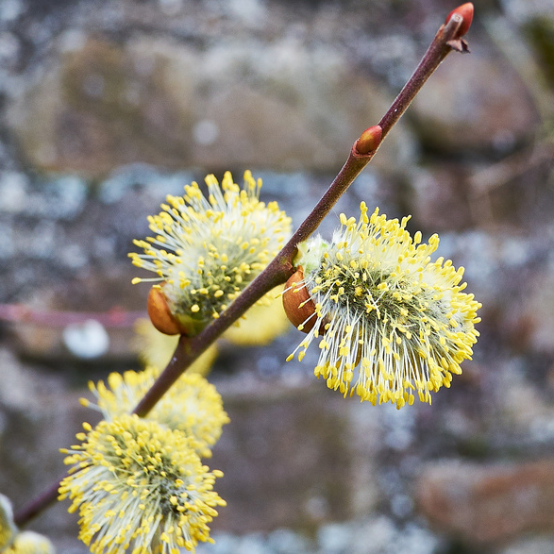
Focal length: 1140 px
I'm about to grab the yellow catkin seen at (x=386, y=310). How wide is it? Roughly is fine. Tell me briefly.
3 centimetres, roughly.

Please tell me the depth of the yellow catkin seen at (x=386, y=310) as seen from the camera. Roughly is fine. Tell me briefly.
18 centimetres.

